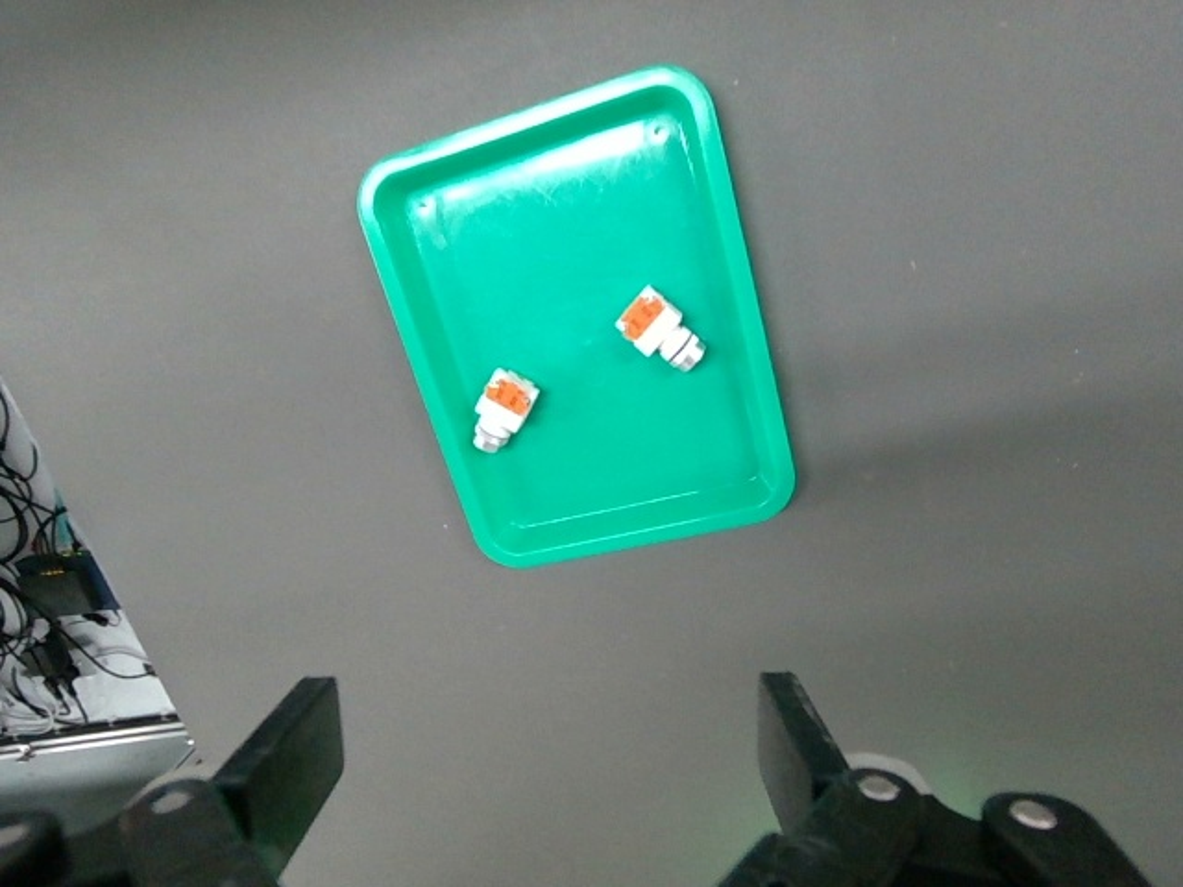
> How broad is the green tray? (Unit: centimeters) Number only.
26.3
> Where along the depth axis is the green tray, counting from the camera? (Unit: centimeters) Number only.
53.8
